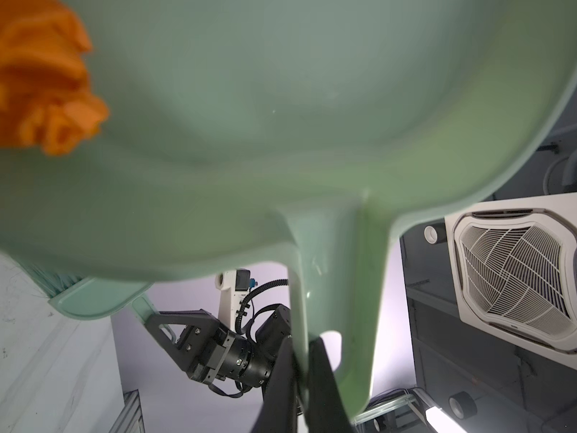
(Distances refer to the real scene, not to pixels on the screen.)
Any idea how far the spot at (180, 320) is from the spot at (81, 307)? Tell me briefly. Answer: I'd say 10.9 centimetres.
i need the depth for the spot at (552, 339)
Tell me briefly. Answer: Roughly 120.4 centimetres from the viewpoint.
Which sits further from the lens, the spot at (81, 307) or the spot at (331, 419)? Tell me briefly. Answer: The more distant is the spot at (81, 307).
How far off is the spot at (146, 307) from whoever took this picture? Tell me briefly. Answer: 33.5 centimetres from the camera.
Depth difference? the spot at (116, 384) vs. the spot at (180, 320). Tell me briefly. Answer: It's 31.1 centimetres farther away.
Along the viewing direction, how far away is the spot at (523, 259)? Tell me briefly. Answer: Roughly 127.7 centimetres from the viewpoint.
